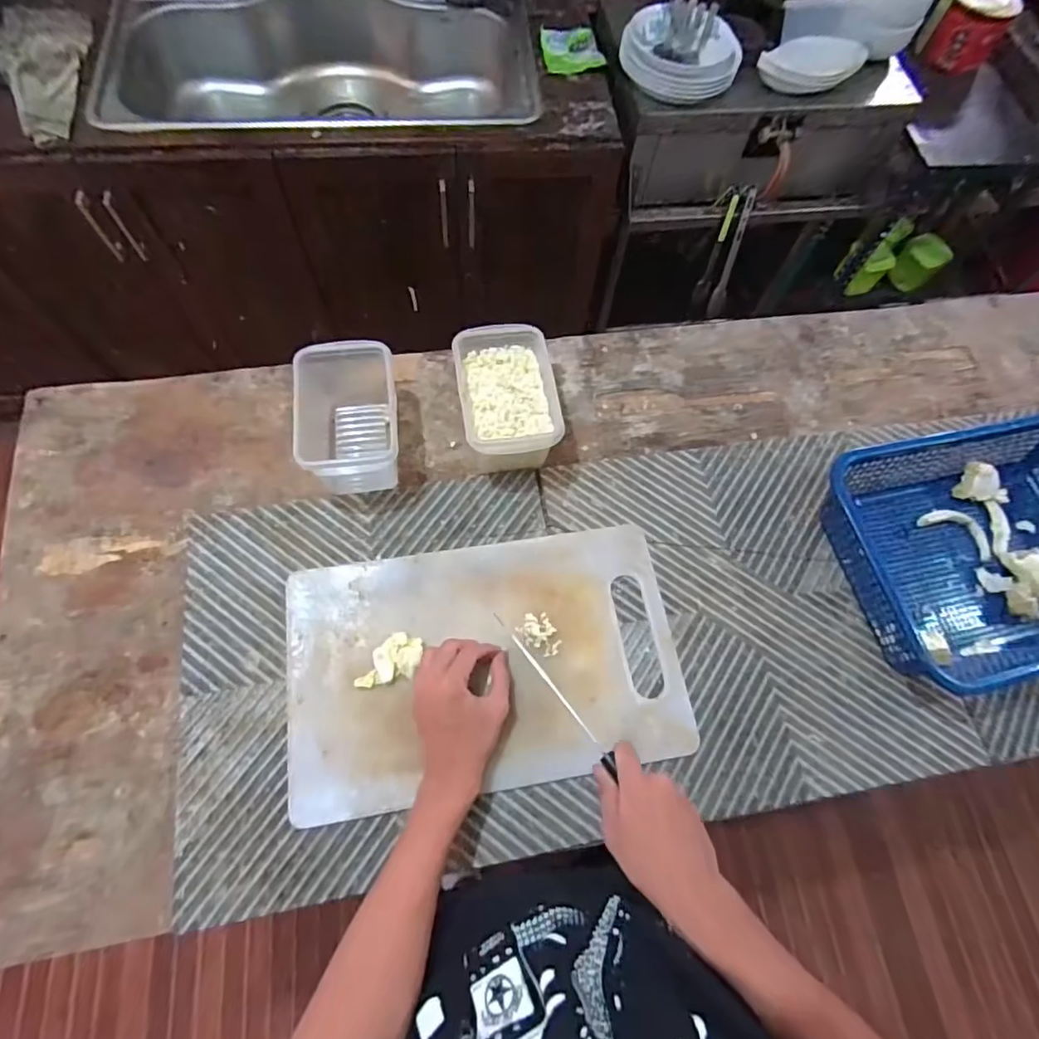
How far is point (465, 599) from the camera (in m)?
0.577
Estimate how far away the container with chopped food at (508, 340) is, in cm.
65.6
